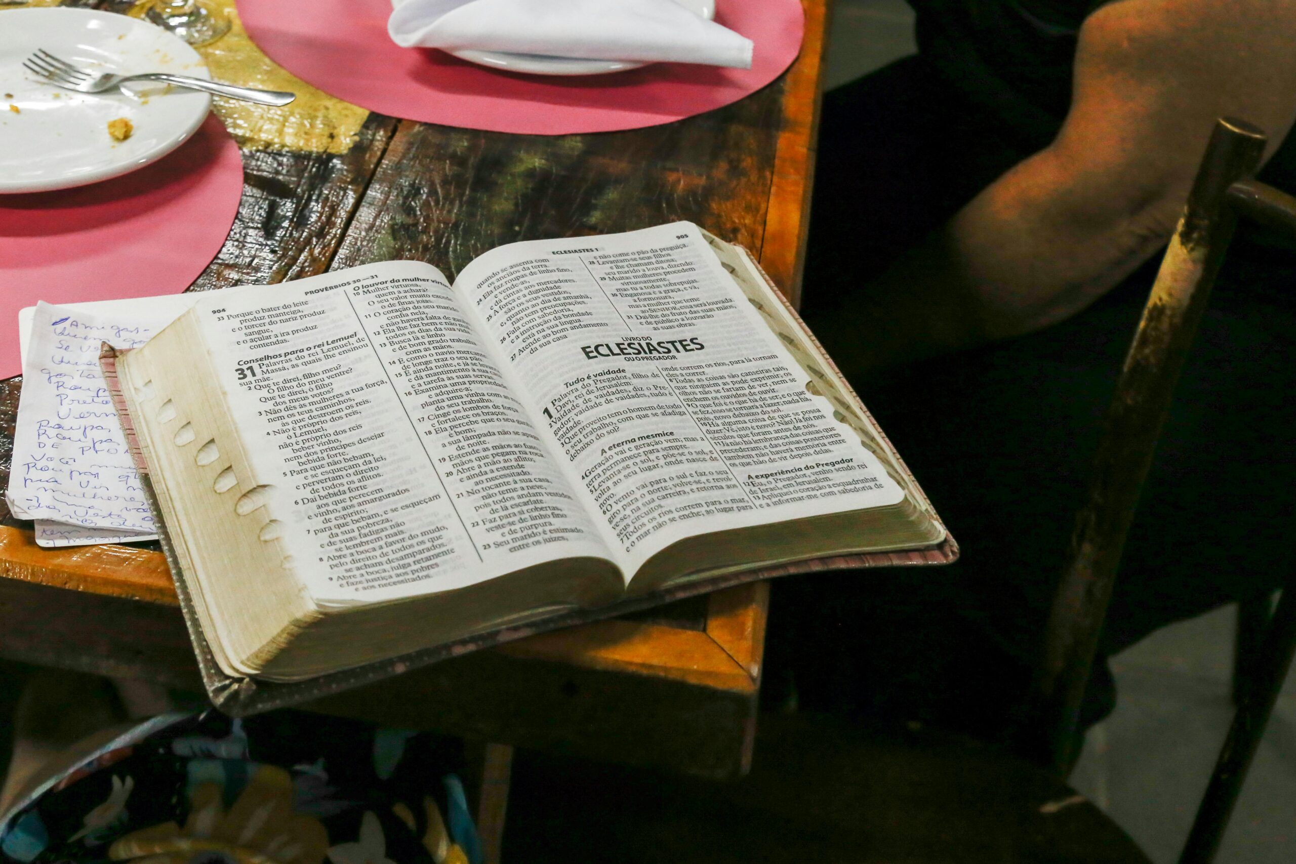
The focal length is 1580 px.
the bible page at (665,390) z distance from camera	71 centimetres
the metal fork z distance from camera	89 centimetres
the open bible z distance from camera	66 centimetres
